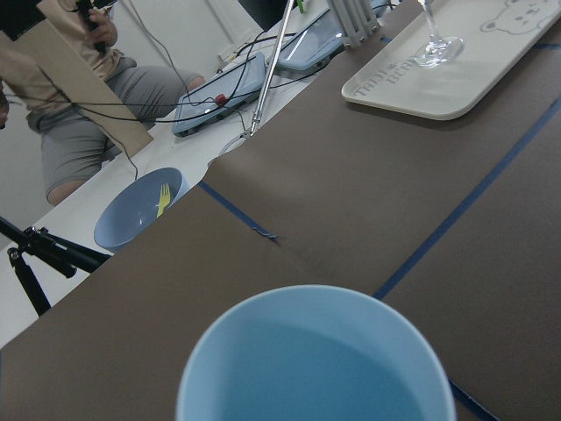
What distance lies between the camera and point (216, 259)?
1.691 ft

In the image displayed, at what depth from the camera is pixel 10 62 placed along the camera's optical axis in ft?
4.37

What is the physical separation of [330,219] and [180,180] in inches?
15.42

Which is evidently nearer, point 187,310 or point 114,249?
point 187,310

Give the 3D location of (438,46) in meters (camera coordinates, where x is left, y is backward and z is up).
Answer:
(-0.227, -0.585, 0.240)

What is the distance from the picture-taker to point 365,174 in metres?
0.49

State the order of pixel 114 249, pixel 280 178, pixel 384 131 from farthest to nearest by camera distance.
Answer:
pixel 114 249, pixel 280 178, pixel 384 131

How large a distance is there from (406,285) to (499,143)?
18.9 cm

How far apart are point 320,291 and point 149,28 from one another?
245.2 cm

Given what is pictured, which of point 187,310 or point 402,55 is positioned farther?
point 402,55

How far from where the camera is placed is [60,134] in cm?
136.5

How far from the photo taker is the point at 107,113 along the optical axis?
43.45 inches

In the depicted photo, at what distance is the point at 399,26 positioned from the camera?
27.50 inches

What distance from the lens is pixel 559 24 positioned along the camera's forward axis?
1.652ft

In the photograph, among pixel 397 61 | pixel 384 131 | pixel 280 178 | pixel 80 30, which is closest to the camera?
pixel 384 131

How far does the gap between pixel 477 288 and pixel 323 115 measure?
377 mm

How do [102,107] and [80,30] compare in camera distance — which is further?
[80,30]

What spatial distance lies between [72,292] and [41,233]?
0.11m

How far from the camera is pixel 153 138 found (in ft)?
3.91

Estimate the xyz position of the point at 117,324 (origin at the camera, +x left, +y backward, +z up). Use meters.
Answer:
(0.208, -0.521, -0.143)

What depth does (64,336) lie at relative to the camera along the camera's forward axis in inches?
21.95

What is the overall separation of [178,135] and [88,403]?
30.52 inches

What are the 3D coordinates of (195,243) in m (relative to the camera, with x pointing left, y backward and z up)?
(0.118, -0.561, -0.042)
